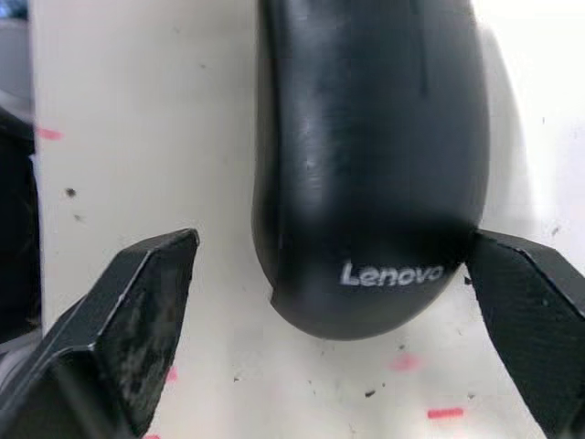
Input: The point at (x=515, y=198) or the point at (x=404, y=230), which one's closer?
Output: The point at (x=404, y=230).
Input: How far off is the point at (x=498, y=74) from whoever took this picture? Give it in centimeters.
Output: 12.5 centimetres.
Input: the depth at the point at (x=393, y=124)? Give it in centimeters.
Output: 8.1 centimetres.
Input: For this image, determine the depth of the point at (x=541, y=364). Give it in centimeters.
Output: 6.6 centimetres.
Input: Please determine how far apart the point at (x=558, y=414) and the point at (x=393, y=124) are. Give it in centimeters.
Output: 6.3 centimetres.
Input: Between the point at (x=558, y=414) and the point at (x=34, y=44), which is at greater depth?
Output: The point at (x=34, y=44).
